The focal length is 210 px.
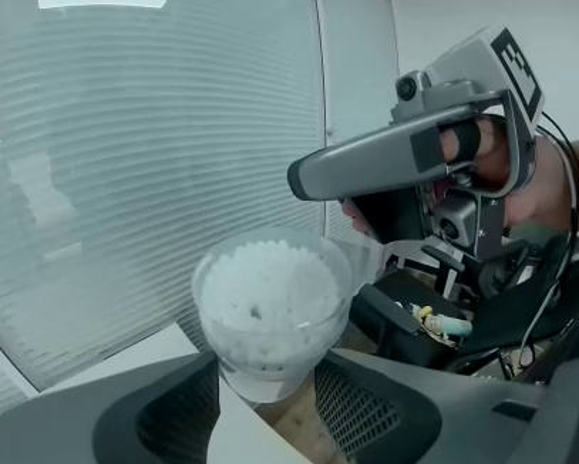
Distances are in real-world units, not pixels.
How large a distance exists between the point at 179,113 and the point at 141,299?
0.418 m

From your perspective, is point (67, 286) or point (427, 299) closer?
point (67, 286)

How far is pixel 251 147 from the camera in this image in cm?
54.5

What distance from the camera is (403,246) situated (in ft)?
6.362

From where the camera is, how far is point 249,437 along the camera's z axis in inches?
9.55

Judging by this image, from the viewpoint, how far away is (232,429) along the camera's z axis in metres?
0.251

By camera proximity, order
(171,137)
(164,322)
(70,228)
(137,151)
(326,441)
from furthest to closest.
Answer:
(326,441) > (164,322) > (171,137) > (137,151) > (70,228)

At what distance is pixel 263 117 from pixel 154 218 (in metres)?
0.389

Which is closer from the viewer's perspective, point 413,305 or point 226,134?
point 226,134

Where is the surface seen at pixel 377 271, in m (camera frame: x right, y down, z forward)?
(0.627, 0.269, 1.469)

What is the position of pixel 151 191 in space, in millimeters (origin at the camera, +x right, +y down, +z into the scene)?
(-276, -87, 380)

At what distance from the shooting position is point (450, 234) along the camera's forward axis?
0.473ft

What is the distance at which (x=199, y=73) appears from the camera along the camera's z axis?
0.393m

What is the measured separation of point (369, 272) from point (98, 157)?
150.1 cm

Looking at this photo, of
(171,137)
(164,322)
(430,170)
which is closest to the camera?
(430,170)

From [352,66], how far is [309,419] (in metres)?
1.602

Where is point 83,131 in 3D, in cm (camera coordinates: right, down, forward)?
(-34.8, -18.5, 25.7)

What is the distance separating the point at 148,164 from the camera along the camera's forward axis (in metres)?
0.364

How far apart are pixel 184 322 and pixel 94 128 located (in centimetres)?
48.7

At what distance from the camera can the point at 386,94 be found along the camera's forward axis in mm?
1156

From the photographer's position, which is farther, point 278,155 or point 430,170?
point 278,155

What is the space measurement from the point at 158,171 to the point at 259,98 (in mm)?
331

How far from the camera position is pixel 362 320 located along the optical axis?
0.837 metres
